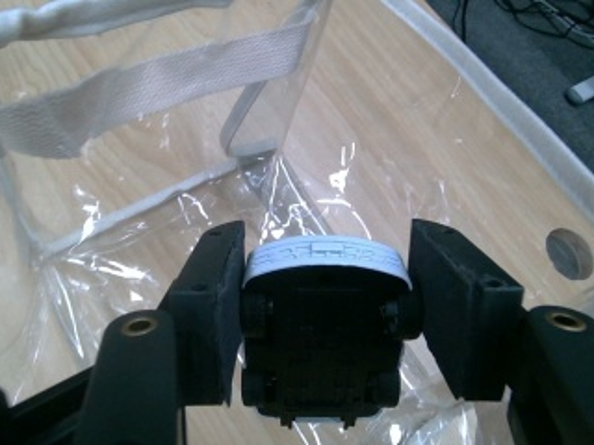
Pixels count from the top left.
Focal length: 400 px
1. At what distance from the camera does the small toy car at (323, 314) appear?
3.6 in
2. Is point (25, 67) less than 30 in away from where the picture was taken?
Yes
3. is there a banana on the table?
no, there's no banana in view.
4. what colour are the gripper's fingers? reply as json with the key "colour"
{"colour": "black"}
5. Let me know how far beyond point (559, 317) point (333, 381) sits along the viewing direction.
1.1 in
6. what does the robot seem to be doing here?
it seems to be holding a small toy over a clear plastic bag, maybe to put it in or having just taken it out.
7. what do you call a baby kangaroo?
a joey
